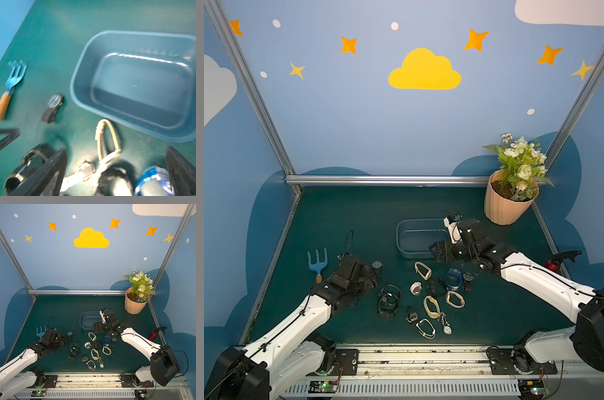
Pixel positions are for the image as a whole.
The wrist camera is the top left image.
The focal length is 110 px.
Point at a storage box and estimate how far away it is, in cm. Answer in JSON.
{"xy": [75, 88], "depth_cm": 23.9}
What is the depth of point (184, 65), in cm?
22.8
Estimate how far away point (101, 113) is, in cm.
19.5
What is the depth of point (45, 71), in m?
0.368
